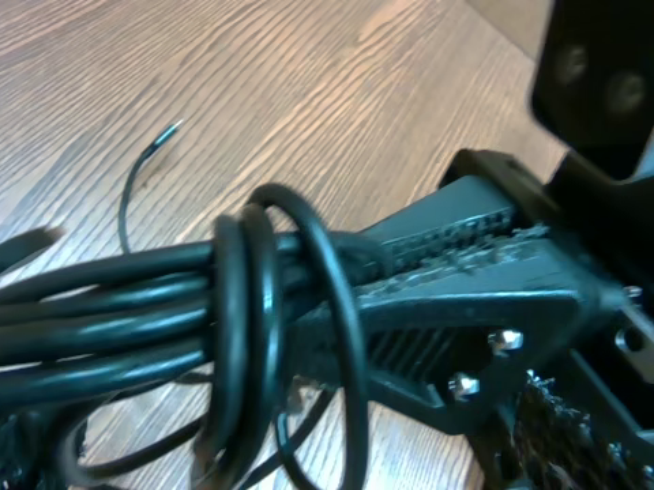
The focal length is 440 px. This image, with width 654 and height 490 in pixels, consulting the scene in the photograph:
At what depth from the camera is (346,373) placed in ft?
0.246

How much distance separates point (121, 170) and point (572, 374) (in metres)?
0.368

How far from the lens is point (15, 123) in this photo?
351 millimetres

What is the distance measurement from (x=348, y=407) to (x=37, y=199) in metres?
0.356

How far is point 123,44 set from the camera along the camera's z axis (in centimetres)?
42.1

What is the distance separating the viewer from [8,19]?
0.379 meters

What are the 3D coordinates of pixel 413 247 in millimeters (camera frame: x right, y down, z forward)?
(23, 1, 119)

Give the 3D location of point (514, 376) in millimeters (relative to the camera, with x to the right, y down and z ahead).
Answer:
(51, 36, 122)

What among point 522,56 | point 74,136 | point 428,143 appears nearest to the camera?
point 74,136

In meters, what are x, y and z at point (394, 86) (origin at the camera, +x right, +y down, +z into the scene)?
(0.086, -0.204, 0.574)

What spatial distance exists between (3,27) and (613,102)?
471 millimetres

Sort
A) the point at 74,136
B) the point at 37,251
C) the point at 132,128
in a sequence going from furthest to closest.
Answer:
the point at 132,128, the point at 74,136, the point at 37,251

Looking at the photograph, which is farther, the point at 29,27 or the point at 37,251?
the point at 29,27

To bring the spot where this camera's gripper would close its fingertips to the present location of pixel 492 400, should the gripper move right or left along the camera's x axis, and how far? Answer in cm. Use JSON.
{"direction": "right", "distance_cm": 5.3}

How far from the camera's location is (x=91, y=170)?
36.5cm

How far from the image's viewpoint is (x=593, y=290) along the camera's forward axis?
107 millimetres

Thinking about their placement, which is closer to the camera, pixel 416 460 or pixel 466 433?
pixel 466 433

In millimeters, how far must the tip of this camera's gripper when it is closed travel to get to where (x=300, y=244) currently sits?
39

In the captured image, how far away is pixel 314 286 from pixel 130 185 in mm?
344

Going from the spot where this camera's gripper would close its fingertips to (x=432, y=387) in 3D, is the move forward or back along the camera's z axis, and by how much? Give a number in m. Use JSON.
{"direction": "forward", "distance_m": 0.036}

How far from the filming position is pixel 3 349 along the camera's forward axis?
5.9 centimetres

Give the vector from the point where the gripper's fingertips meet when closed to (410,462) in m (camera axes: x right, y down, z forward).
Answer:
(0.081, 0.162, 0.306)

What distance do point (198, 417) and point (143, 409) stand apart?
4.1 cm

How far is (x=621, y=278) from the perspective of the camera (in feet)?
0.401

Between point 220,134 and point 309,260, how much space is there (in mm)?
388

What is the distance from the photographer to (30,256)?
0.320m

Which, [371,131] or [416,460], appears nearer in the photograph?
[416,460]
